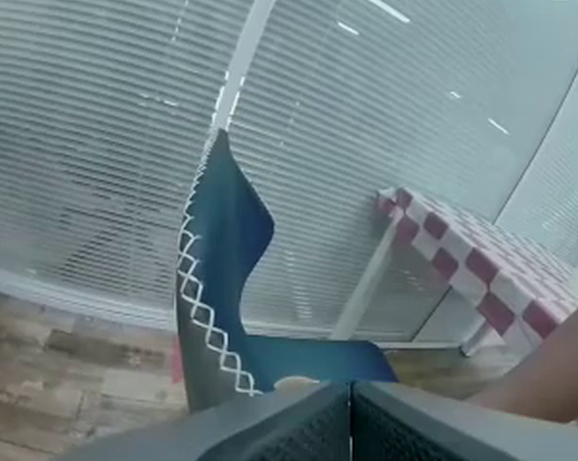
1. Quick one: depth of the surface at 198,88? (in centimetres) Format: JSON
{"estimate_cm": 70.4}
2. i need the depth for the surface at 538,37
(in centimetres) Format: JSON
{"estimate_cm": 68.6}
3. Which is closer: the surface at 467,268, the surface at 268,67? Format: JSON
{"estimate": "surface at 467,268"}
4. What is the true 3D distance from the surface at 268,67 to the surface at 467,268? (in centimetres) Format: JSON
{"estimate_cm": 71.0}
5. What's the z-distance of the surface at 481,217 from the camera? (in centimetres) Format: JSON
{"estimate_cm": 104.5}
